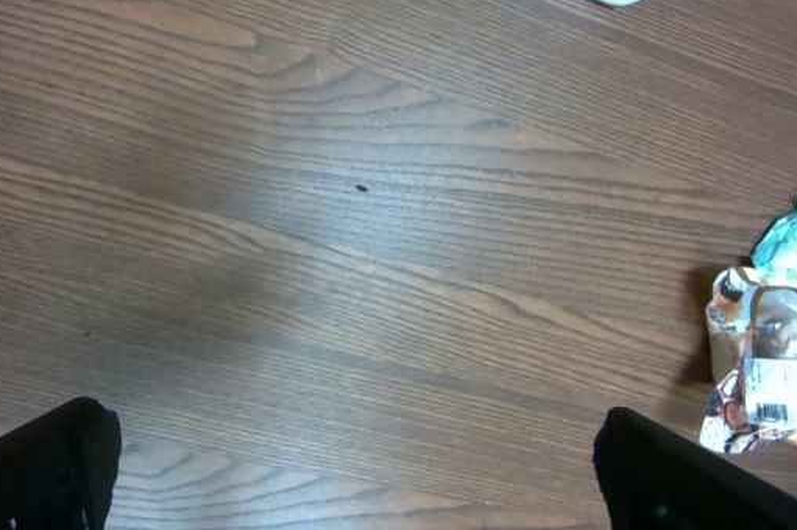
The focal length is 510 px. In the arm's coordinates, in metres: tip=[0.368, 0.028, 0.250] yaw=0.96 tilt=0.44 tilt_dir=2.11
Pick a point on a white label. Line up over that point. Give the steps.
White label: at (782, 382)
Going straight down, the gripper lands at: (279, 279)
Offset right in the image: about 0.351 m
Offset up in the image: about -0.069 m
Image right, in the arm's axes = (cos(yaw), sin(yaw)) = (cos(0.96), sin(0.96)) = (0.574, 0.819)
Image up, in the arm's axes = (-sin(yaw), cos(yaw)) = (-0.819, 0.574)
Move = offset right * image right + offset up * image up = 0.351 * (0.574, 0.819) + (-0.069) * (-0.819, 0.574) = (0.258, 0.248) m
Goal = tip + move = (0.368, 0.028) + (0.258, 0.248) = (0.626, 0.276) m
Length of the move = sqrt(0.258^2 + 0.248^2) = 0.358 m
Lined up already (within 0.02 m)? 0.358 >= 0.02, so no
